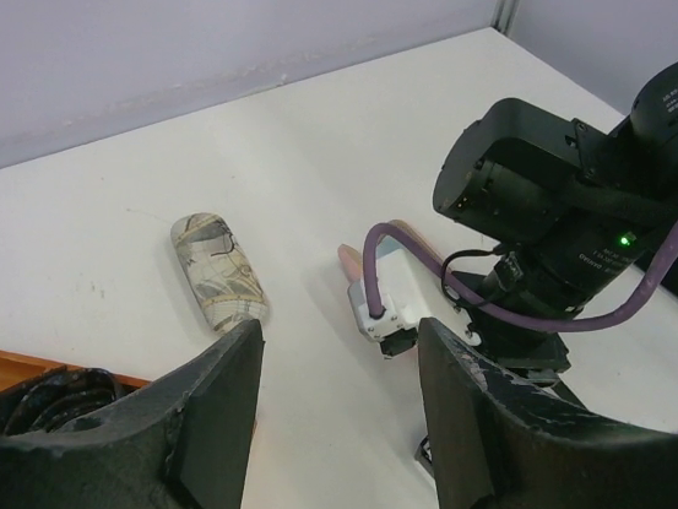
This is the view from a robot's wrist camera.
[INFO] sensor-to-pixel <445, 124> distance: 698 millimetres
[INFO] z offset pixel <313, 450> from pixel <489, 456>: 331 millimetres
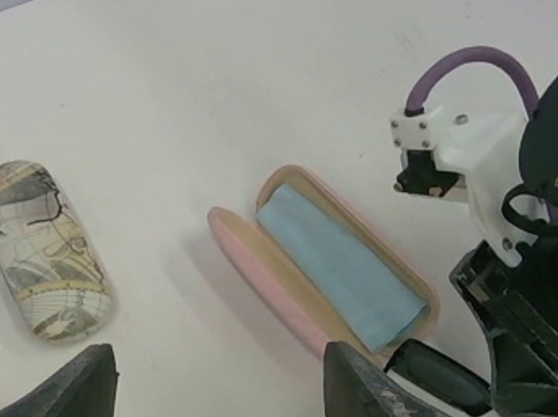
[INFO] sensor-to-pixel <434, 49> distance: 634 millimetres
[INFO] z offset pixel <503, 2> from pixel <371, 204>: 172 millimetres
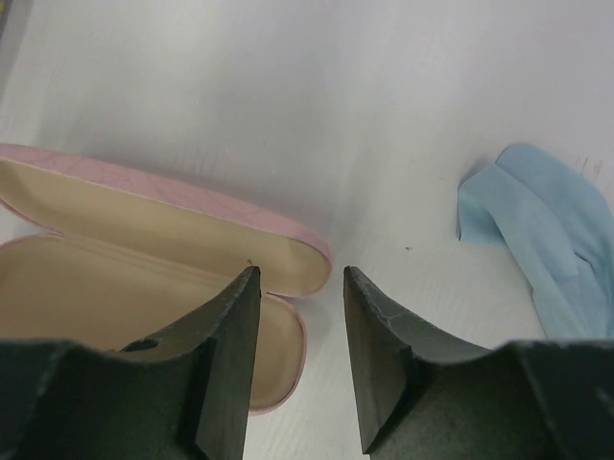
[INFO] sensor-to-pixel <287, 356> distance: 168 millimetres
